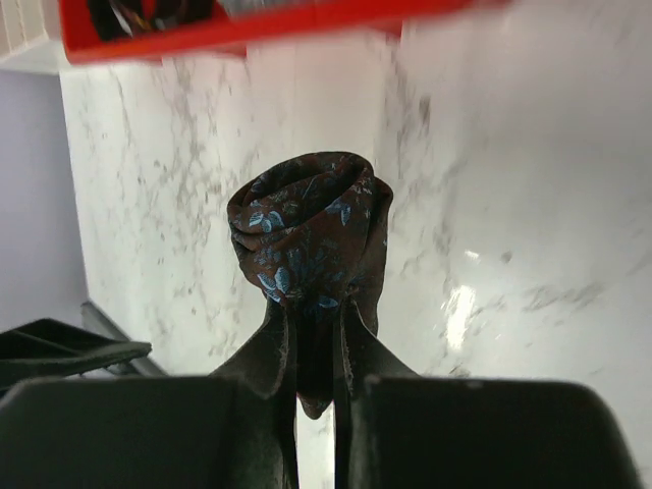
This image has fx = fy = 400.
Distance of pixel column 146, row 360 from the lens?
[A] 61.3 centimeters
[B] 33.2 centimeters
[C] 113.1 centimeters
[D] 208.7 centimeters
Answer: A
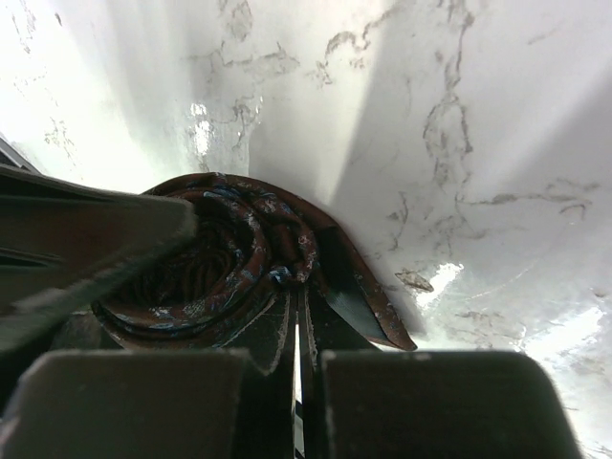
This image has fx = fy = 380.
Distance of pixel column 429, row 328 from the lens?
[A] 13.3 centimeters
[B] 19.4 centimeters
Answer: A
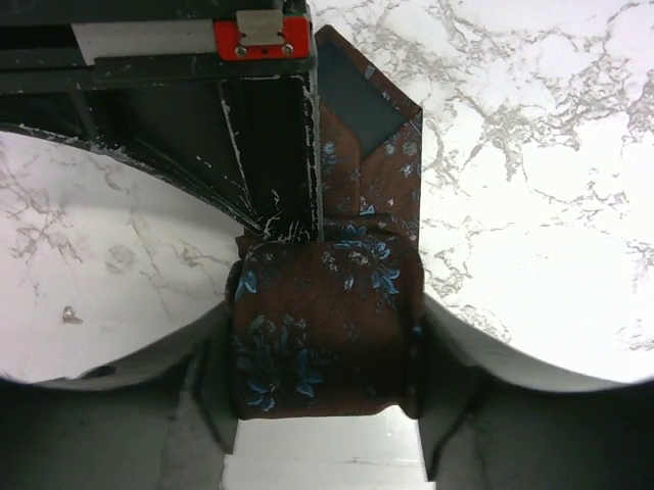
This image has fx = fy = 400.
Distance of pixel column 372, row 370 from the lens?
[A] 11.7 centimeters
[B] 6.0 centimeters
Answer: A
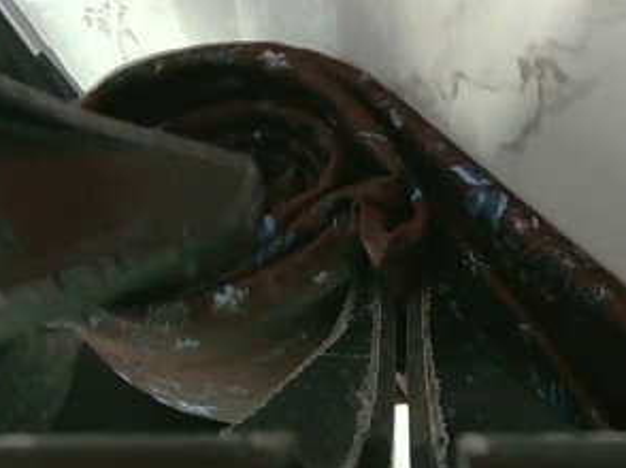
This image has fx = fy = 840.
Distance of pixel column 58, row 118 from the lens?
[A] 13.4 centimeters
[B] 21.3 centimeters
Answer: A
